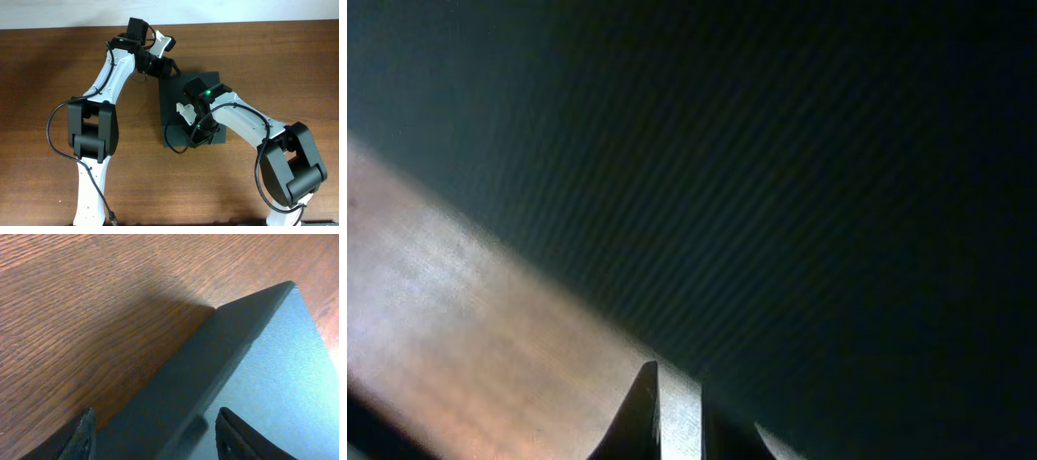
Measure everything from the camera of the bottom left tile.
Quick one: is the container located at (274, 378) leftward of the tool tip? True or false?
false
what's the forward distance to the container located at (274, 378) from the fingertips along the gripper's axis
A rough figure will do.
approx. 4 cm
